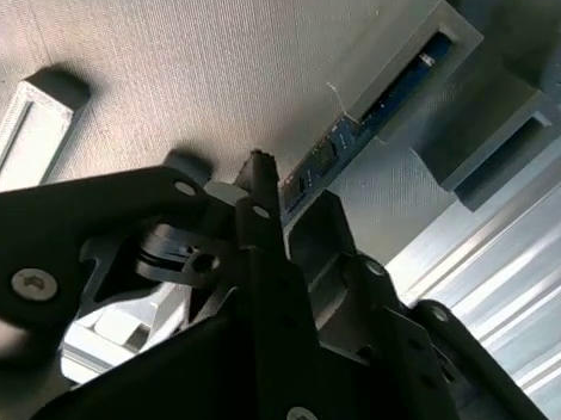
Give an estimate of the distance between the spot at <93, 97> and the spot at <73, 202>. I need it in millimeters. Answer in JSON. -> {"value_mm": 70}
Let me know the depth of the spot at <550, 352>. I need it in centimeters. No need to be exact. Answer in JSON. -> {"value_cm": 21}
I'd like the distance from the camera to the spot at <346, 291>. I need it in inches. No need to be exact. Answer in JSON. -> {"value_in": 5}
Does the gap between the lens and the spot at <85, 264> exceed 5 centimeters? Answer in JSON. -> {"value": true}
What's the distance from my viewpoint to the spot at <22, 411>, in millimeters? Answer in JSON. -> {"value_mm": 63}
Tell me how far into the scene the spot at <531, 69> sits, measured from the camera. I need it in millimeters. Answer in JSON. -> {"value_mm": 148}
